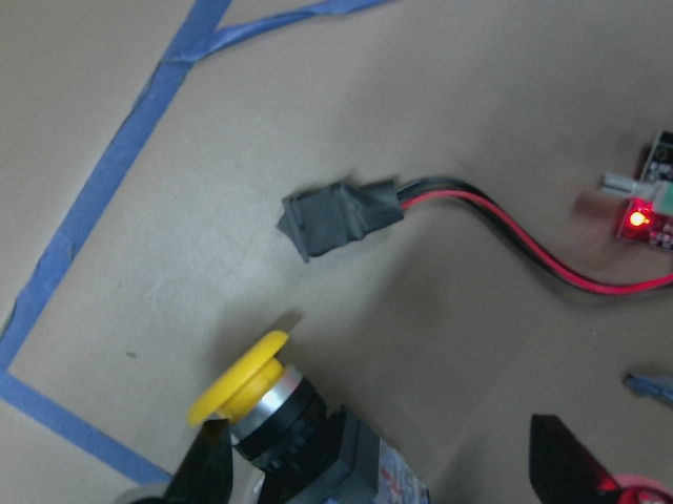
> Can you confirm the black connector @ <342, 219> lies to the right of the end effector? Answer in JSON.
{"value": false}
